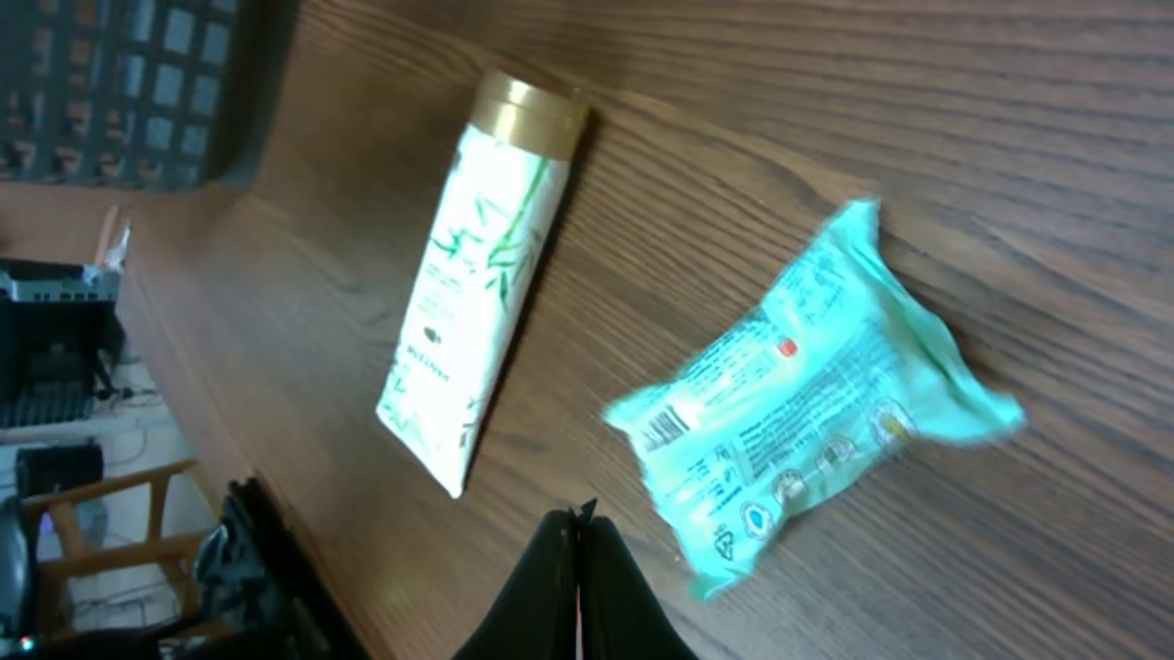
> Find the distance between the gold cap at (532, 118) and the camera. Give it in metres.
around 0.241 m
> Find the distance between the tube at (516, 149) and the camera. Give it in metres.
around 0.244 m
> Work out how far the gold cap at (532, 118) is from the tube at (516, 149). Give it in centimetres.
around 1.4 cm
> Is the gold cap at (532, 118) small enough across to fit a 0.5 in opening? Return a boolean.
false
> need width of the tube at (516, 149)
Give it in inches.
around 2.1 in
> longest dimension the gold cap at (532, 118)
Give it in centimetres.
around 4.5 cm
